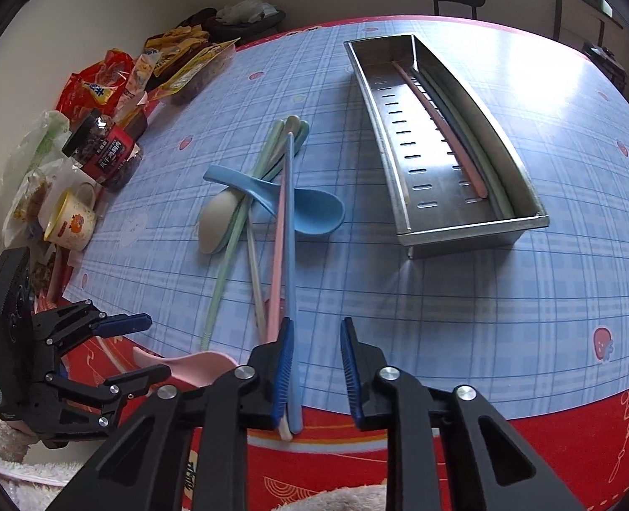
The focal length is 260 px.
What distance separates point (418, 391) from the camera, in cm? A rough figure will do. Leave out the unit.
7
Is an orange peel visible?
No
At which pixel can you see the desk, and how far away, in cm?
(463, 306), 14 centimeters
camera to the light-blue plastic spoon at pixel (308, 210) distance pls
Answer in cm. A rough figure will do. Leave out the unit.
19
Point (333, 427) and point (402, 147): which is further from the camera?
point (402, 147)
